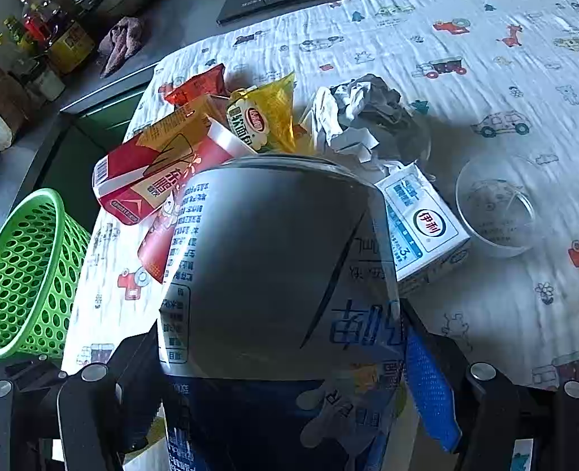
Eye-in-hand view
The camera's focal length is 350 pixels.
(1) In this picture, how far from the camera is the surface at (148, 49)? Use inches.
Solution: 23.5
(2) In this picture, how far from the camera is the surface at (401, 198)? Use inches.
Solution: 8.0
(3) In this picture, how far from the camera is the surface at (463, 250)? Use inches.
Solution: 7.3
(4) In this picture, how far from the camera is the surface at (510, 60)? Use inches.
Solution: 10.3
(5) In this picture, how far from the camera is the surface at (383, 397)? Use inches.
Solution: 3.4
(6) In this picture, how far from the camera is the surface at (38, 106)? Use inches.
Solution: 27.9
